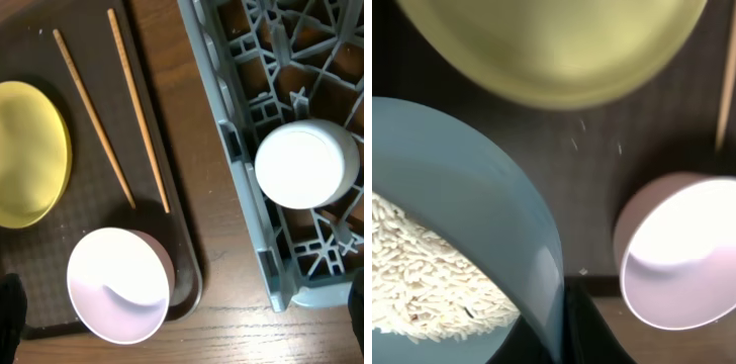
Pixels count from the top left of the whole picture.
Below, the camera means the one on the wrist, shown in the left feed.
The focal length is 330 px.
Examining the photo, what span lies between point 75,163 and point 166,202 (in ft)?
0.42

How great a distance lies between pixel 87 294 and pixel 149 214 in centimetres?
11.3

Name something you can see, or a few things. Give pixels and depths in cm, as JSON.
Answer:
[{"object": "white cup", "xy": [304, 165], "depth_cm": 21.1}]

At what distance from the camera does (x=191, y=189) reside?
35.1 centimetres

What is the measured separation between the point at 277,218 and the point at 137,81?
0.21 metres

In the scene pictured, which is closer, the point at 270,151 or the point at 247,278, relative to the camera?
the point at 270,151

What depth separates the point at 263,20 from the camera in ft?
0.99

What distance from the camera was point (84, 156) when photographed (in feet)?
1.29

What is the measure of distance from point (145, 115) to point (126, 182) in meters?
0.08

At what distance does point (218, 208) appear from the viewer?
13.43 inches

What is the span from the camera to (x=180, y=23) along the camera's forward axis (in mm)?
346

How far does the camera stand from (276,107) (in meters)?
0.30

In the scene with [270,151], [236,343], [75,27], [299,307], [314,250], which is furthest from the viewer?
[75,27]

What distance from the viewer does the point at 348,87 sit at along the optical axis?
284 mm

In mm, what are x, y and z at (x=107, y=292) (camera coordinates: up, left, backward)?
(-129, 86, -381)

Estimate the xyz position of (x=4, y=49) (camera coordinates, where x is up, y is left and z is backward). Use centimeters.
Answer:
(17.6, 23.7, -43.3)

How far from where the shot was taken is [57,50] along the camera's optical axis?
1.319 feet

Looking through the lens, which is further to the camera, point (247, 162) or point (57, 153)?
point (57, 153)
